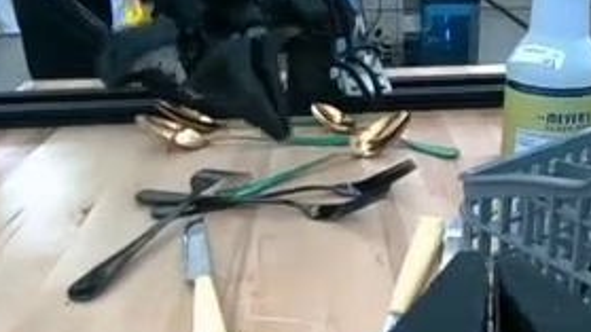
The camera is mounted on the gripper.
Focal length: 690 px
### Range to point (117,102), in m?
roughly 0.762 meters

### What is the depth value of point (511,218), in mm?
roughly 218 millimeters

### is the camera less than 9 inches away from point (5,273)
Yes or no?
no

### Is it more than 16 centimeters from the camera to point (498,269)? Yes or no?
no

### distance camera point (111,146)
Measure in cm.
roughly 69.6 centimeters

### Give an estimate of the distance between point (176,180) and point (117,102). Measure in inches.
roughly 7.5 inches

